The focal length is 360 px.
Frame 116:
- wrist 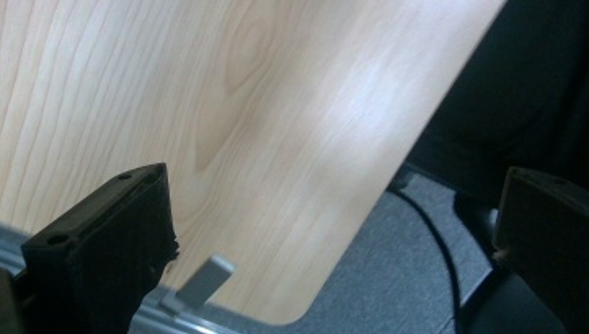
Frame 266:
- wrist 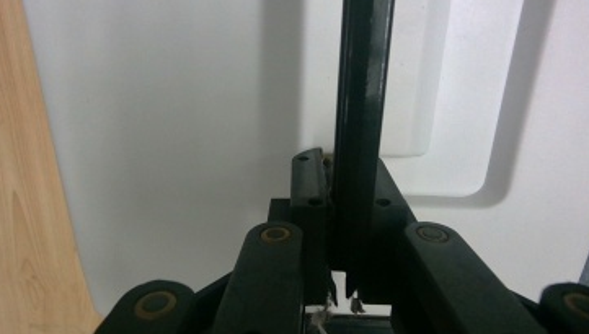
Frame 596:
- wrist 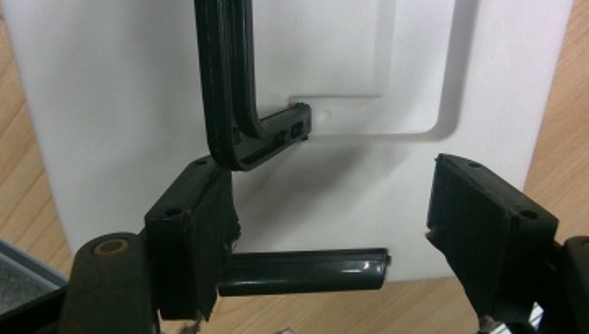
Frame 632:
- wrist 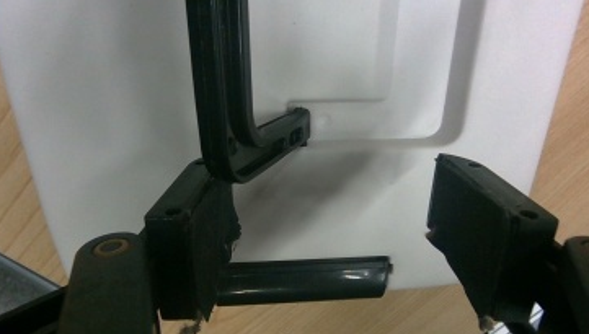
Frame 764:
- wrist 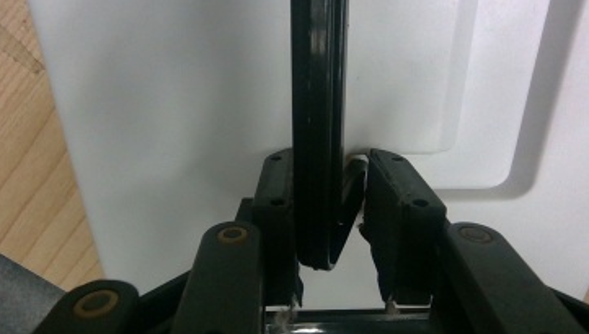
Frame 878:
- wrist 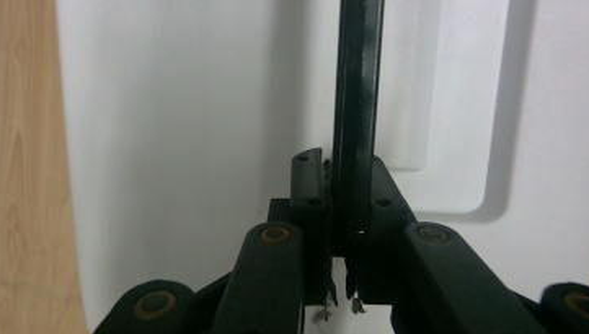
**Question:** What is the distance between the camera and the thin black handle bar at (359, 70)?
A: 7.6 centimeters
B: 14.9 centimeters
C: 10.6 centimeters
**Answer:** A

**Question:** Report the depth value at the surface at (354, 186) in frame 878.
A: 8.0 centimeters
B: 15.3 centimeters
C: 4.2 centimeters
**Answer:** A

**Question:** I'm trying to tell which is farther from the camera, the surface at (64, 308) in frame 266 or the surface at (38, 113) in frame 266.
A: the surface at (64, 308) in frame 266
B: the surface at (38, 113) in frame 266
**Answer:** A

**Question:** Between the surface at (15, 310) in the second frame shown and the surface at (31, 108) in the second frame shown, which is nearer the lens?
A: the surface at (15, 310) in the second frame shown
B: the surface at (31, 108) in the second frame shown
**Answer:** B

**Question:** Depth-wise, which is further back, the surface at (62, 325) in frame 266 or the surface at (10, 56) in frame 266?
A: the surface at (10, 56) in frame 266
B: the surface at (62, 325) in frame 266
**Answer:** B

